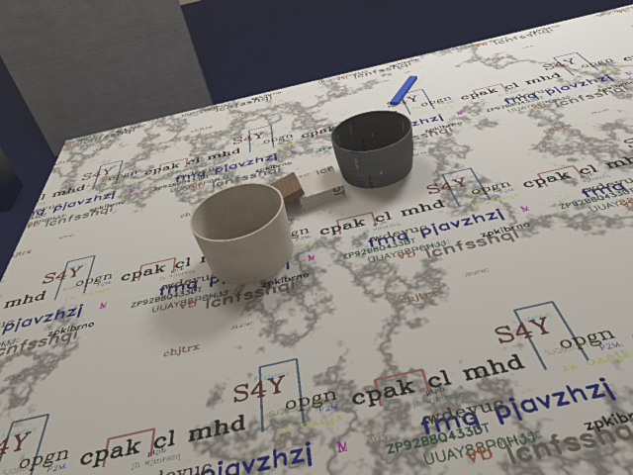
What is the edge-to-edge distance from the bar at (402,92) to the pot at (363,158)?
12.2 cm
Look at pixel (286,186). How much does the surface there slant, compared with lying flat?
12°
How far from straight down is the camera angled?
53°
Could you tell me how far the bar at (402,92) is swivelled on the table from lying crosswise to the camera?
63°
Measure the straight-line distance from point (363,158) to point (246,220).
15.8 cm
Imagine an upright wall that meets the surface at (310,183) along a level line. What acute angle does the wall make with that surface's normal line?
0°
